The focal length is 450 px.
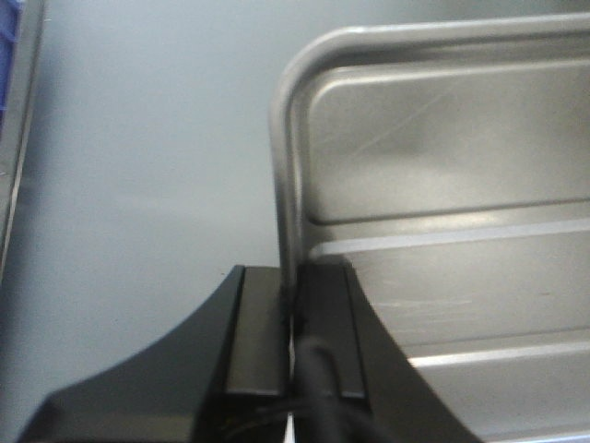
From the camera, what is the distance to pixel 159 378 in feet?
0.22

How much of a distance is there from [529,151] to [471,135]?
1.8cm

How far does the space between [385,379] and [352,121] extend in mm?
65

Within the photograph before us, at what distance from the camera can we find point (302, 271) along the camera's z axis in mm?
110

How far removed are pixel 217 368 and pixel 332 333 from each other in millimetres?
23

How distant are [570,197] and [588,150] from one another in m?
0.01

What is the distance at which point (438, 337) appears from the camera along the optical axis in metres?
0.15

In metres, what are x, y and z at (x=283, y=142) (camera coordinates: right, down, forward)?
(0.000, -0.014, 0.107)

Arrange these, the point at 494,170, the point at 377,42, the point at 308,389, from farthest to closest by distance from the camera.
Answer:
1. the point at 494,170
2. the point at 377,42
3. the point at 308,389

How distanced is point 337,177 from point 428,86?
0.105 feet

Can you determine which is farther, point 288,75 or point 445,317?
point 445,317

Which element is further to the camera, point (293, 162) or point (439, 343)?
point (439, 343)

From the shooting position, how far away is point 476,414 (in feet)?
0.53

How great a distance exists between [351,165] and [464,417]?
0.10 metres

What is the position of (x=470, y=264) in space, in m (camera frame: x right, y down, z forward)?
(0.057, 0.019, 0.140)

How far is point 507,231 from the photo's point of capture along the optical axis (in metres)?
0.14

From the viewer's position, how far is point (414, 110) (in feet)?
0.38

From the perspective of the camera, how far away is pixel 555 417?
163 millimetres

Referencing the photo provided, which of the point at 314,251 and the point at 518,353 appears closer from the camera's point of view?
the point at 314,251

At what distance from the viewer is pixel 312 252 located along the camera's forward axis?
122mm

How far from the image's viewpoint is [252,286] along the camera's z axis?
0.350 ft

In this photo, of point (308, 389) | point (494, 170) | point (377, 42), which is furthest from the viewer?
point (494, 170)

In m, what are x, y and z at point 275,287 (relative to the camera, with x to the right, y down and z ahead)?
(-0.002, 0.020, 0.107)
